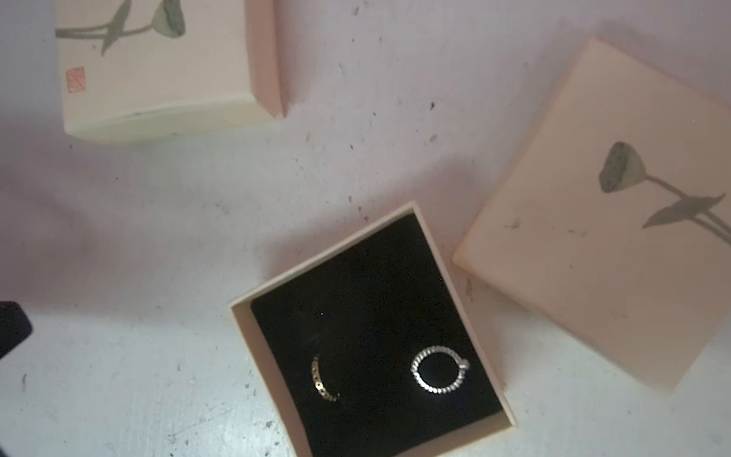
depth reading for the spot at [570, 282] ... 15.0 cm
depth reading for the spot at [710, 443] ... 15.7 cm
depth reading for the spot at [669, 11] ... 17.3 cm
depth reading for the spot at [68, 360] ... 21.1 cm
depth reading for the spot at [227, 148] ... 20.1 cm
depth reading for the spot at [391, 238] ... 16.0 cm
the spot at [388, 277] depth estimate ... 16.0 cm
